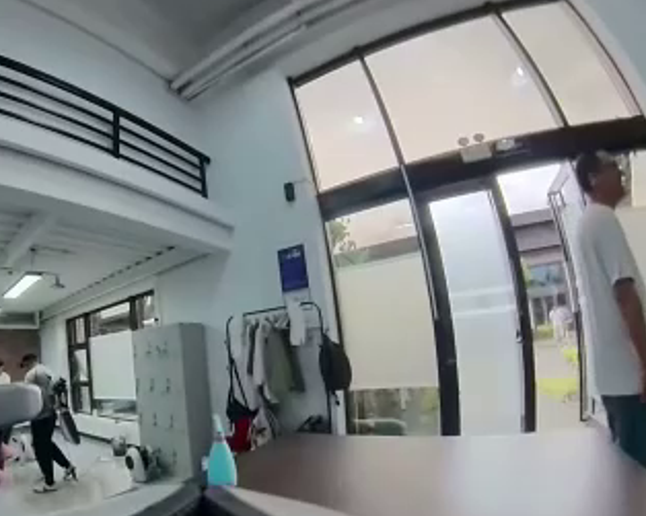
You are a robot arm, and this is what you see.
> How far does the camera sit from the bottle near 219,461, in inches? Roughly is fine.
I'd say 27 in.
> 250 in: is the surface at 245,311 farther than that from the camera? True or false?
false
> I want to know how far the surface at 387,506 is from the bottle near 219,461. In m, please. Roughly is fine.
My estimate is 0.44 m.
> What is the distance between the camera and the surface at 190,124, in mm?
Its depth is about 3812 mm.
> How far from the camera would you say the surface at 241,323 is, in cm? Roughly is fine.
I'd estimate 296 cm.
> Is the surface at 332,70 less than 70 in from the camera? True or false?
false
